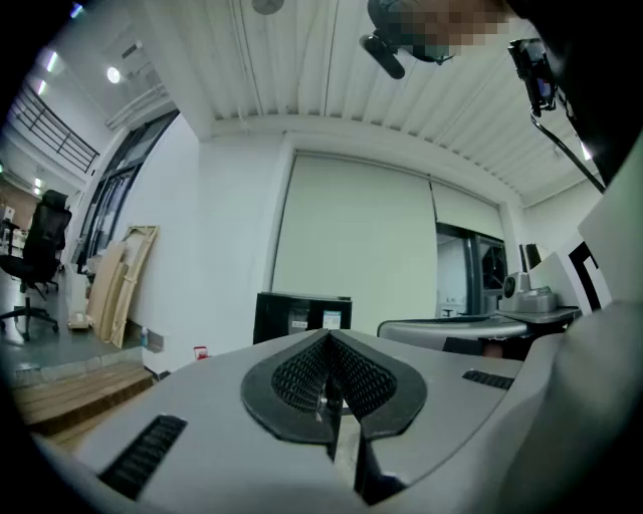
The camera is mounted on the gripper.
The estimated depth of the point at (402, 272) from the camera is 4.6 feet.
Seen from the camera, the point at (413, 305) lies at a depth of 4.4 feet.
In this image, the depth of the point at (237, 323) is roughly 3.4 feet.
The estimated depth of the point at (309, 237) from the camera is 4.5 feet.
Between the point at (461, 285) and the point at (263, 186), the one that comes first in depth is the point at (263, 186).
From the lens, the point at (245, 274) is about 3.7 feet away.
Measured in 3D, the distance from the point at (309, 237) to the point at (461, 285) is 7.1 feet.
